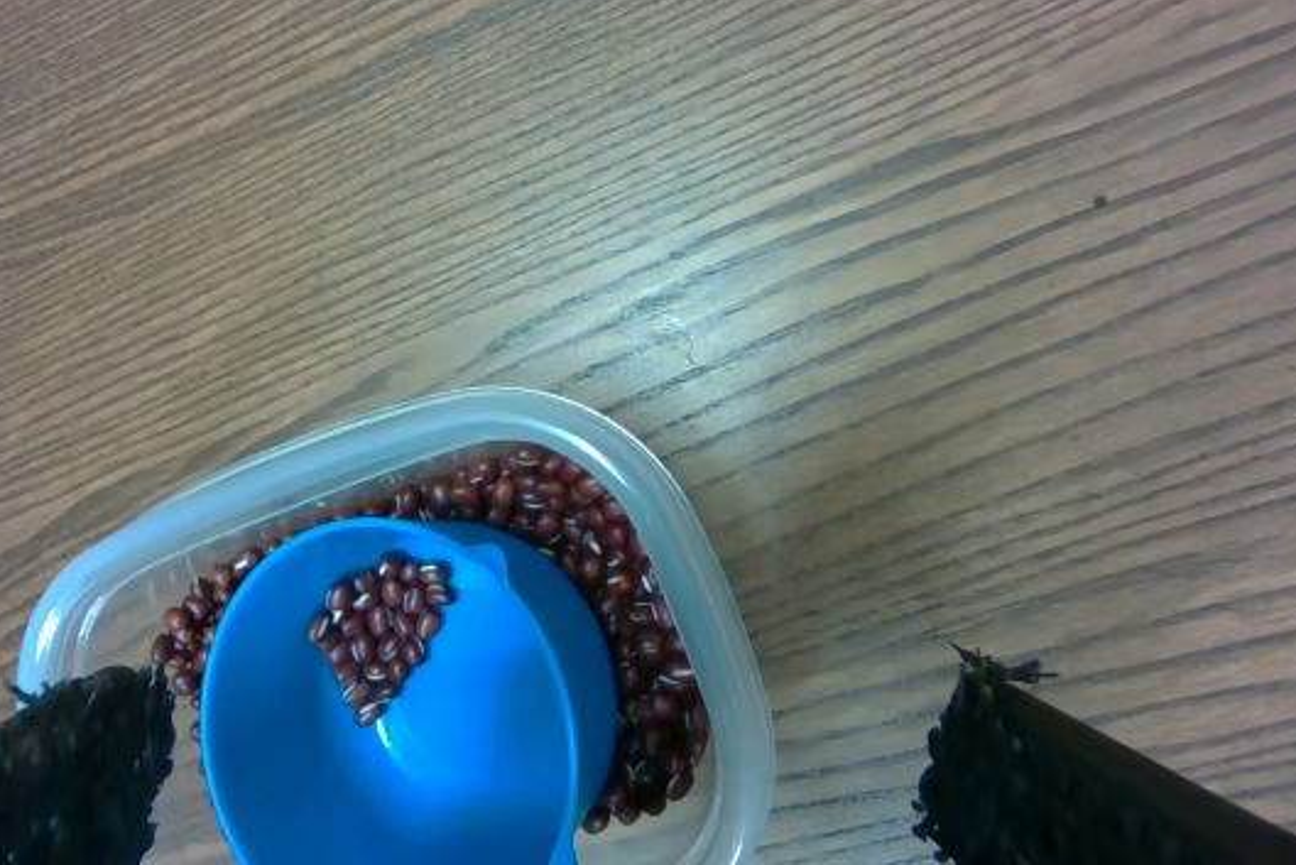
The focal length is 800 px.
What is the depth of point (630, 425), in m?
0.220
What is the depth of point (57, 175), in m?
0.261
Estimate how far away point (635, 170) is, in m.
0.219
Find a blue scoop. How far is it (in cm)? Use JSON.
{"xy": [461, 782], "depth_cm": 19.5}
